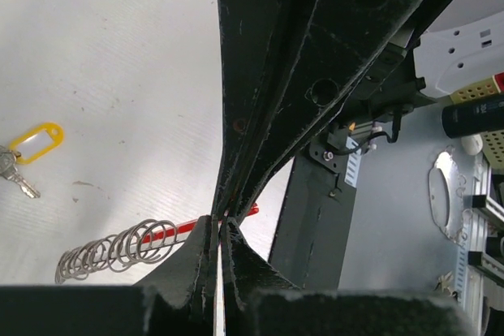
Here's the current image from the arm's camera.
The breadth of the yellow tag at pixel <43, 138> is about 23mm.
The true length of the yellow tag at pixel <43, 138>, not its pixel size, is 40mm.
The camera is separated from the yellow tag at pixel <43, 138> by 310mm.
